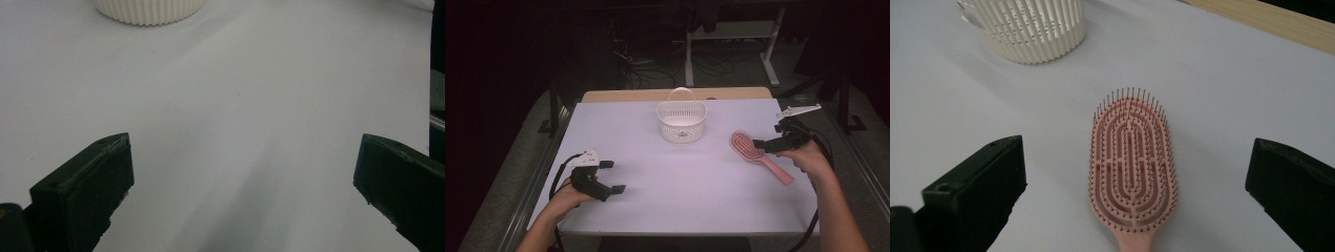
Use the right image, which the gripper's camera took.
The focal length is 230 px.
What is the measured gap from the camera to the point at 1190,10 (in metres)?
0.307

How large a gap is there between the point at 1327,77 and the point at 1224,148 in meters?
0.149

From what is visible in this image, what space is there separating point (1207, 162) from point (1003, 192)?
0.575 feet

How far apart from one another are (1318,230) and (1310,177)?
0.015m

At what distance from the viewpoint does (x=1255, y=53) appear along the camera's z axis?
262mm

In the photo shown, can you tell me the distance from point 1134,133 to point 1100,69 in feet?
0.321

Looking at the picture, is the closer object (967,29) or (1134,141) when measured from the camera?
(1134,141)

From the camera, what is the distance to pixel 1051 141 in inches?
8.69

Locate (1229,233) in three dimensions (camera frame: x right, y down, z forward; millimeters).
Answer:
(90, 82, 173)

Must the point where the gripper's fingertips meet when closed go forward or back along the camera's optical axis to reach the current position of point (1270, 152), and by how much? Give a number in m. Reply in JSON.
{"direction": "back", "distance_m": 0.034}

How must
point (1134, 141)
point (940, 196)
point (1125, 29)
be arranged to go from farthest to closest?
1. point (1125, 29)
2. point (1134, 141)
3. point (940, 196)

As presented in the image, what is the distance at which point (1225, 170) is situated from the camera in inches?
7.76

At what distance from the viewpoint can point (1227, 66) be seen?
10.04 inches

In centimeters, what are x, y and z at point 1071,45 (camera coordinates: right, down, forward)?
(-4.9, -9.5, 27.1)

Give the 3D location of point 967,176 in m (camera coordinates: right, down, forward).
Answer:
(-0.039, 0.014, 0.061)

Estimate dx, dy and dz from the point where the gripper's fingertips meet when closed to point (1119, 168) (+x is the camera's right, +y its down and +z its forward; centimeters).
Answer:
(-0.3, 3.0, 8.4)

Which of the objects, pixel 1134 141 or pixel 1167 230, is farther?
pixel 1134 141

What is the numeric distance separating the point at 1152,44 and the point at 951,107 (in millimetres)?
240

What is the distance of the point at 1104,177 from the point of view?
189 mm

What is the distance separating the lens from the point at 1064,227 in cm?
18.2

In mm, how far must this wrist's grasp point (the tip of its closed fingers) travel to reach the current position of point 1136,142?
93

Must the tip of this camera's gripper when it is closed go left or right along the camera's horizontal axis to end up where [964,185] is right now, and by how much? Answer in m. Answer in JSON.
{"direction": "left", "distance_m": 0.047}

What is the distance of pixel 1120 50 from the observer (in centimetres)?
27.7

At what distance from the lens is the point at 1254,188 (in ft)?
0.281

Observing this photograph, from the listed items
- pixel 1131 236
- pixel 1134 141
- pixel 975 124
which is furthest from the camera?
pixel 975 124

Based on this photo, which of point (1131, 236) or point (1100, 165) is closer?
point (1131, 236)

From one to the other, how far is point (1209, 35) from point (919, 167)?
1.139ft
